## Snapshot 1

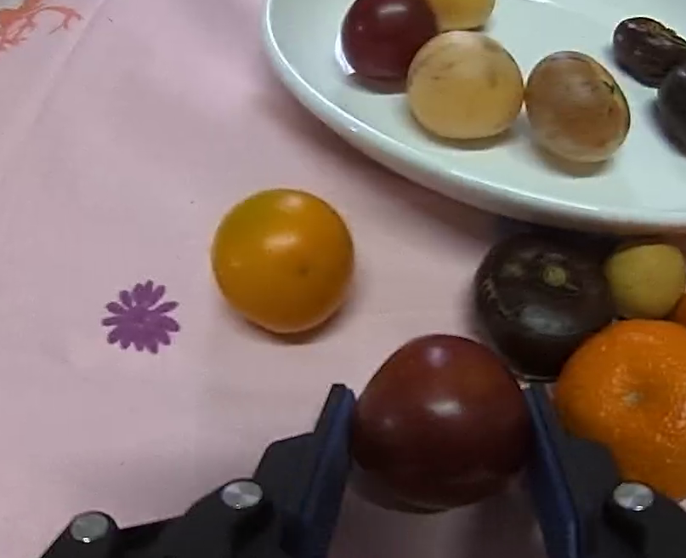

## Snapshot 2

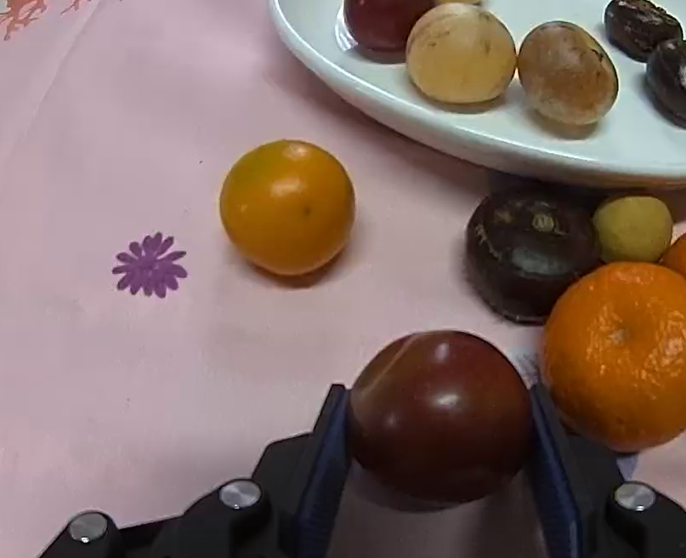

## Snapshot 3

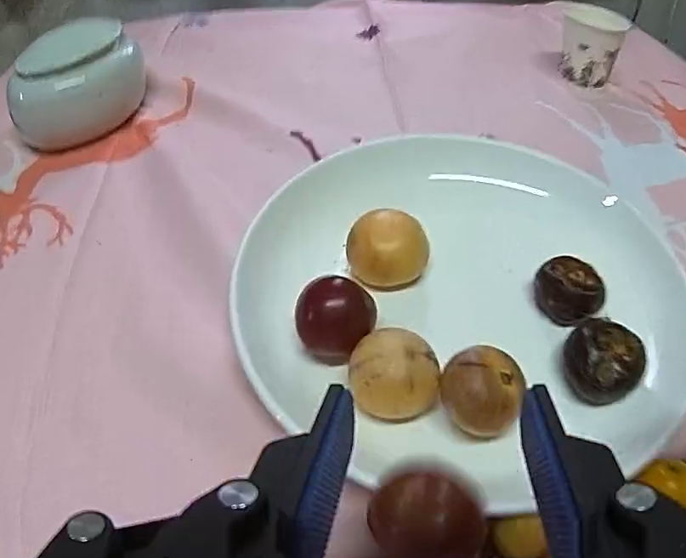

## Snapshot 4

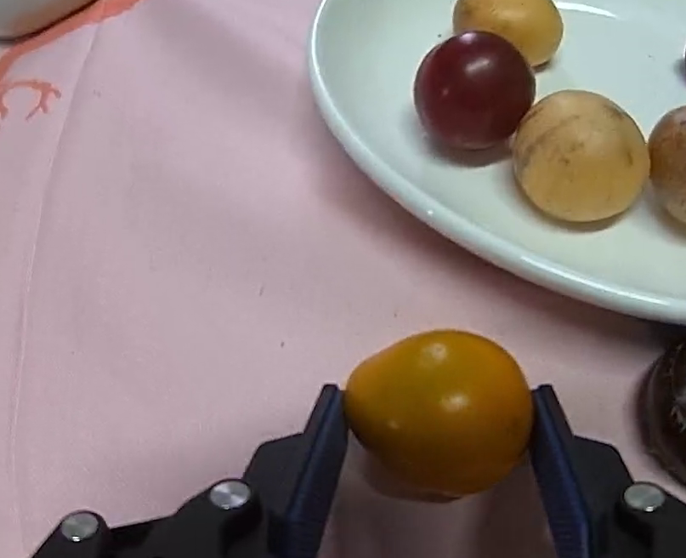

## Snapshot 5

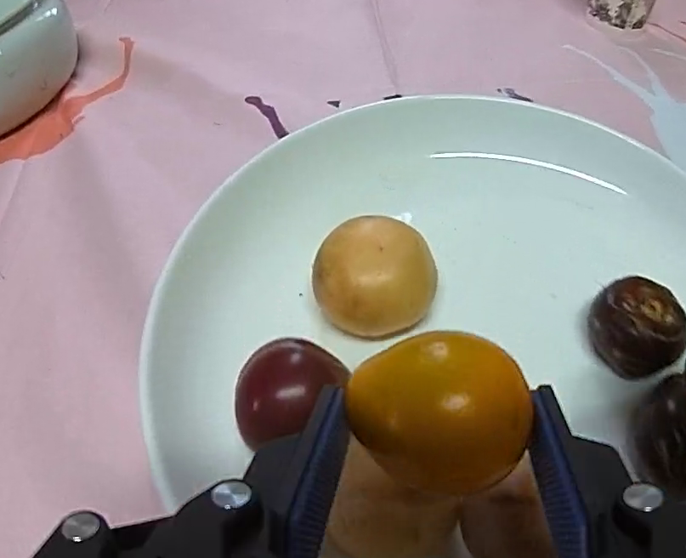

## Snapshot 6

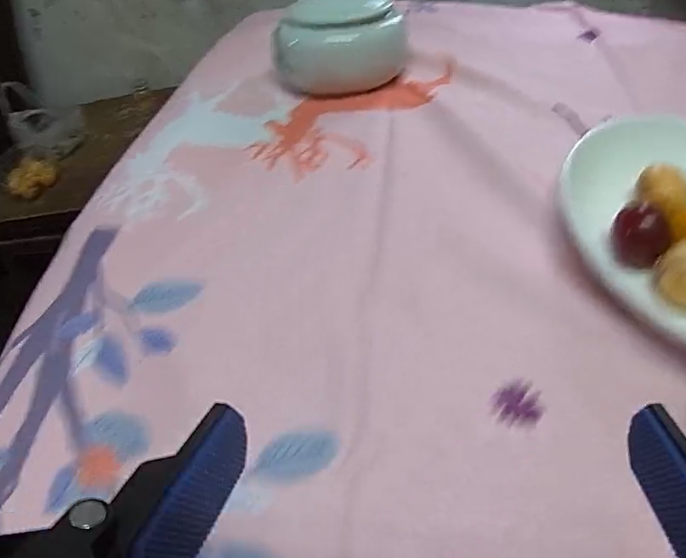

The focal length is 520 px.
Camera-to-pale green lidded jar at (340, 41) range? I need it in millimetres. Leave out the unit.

450

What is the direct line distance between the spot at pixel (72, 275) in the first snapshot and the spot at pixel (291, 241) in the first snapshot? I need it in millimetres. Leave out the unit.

86

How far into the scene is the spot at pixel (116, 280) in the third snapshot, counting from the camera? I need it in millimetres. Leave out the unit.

304

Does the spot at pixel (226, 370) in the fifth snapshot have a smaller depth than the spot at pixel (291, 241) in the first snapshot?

No.

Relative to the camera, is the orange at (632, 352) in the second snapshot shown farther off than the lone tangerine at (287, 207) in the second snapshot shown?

No.

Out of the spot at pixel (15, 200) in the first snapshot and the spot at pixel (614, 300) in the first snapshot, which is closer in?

spot at pixel (614, 300) in the first snapshot

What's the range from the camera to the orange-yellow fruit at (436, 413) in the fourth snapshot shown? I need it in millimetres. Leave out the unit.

99

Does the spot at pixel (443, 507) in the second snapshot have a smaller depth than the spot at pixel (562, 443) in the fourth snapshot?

No.

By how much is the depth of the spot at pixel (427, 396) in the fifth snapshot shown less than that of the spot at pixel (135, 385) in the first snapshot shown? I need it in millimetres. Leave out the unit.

38

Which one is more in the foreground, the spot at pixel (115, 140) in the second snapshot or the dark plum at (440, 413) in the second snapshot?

dark plum at (440, 413) in the second snapshot

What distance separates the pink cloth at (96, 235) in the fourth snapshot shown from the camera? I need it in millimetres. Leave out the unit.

176

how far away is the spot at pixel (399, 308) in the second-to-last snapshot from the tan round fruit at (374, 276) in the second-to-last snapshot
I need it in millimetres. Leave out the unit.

15

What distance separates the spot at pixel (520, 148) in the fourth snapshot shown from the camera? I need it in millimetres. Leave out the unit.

143

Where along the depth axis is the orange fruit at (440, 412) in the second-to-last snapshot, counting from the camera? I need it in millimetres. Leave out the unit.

99

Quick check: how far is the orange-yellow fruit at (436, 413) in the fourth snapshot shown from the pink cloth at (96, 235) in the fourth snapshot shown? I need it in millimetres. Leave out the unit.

139

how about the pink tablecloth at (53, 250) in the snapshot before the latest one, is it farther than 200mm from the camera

Yes.

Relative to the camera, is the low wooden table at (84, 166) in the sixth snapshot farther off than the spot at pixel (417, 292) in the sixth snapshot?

Yes.

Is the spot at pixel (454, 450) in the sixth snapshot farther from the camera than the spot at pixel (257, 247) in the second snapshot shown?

Yes.

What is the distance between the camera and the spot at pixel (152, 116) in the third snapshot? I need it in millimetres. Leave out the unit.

436

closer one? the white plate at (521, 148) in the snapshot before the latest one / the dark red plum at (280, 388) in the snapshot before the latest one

dark red plum

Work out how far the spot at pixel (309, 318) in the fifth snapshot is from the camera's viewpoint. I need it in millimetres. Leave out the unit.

205

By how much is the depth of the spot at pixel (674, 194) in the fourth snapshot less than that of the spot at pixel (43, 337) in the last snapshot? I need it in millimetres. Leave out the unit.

165

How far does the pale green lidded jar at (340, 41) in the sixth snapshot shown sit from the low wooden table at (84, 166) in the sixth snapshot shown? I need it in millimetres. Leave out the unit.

783

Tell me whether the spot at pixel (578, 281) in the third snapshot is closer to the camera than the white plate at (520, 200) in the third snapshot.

Yes.

